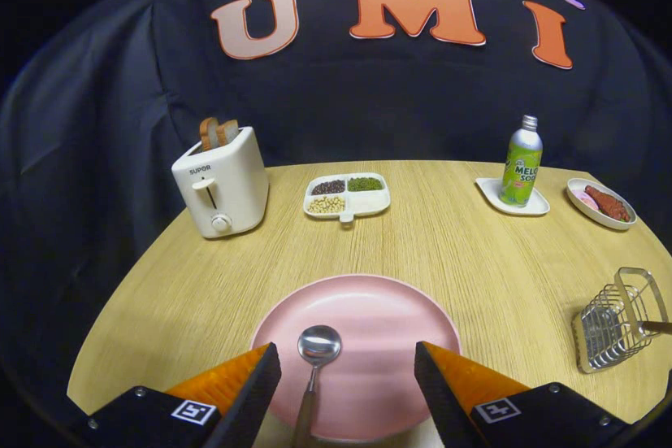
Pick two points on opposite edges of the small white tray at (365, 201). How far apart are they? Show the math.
Real size ≈ 15.8 cm
Opposite edges: (303, 201), (389, 195)
Size in the image = √((389 − 303)² + (201 − 195)²) = 86 px
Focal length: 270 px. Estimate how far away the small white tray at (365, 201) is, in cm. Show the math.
Depth = focal length × real size ÷ size in the image = 270 × 15.8 ÷ 86 = 49.6 cm
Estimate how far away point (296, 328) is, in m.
0.274
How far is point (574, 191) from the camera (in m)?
0.438
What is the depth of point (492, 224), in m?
0.402
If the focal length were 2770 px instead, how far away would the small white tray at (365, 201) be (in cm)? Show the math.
Depth = focal length × real size ÷ size in the image = 2770 × 15.8 ÷ 86 = 508.9 cm
